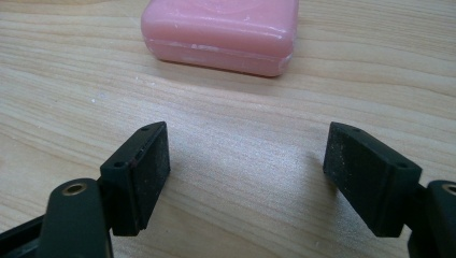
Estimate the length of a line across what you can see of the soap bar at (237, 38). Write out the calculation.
True span ≈ 7.4 cm
Opposite edges: (144, 38), (294, 38)
Span in the image = 294 - 144 = 150 px
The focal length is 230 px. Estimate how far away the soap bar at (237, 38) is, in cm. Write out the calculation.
Distance = focal length * true span / span in the image = 230 * 7.4 / 150 = 11.3 cm
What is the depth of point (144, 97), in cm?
12.4
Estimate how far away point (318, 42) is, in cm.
14.5
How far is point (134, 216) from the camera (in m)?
0.065
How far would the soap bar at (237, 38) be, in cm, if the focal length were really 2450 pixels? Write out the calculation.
Distance = focal length * true span / span in the image = 2450 * 7.4 / 150 = 120.9 cm
